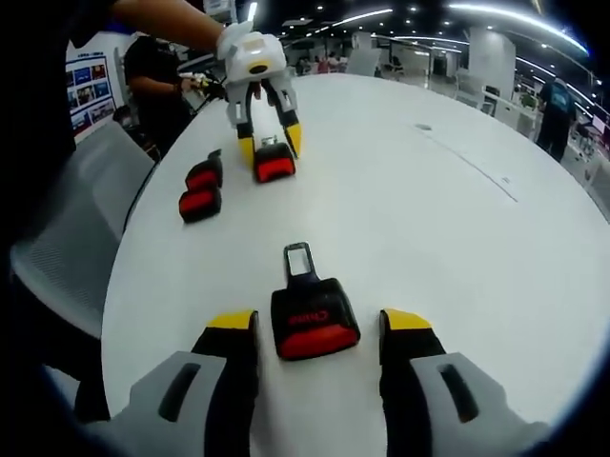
Prompt: Estimate the camera's range to pixel (252, 172). I need it in centimetres. Format: JSON
Response: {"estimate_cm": 27.7}

Prompt: Between pixel (481, 249) and pixel (327, 375), how far is it, in centimetres? Format: JSON
Response: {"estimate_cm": 17.2}

Prompt: What distance is pixel (292, 307) from the camera at, in centimetres? Format: JSON
Response: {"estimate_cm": 10.7}

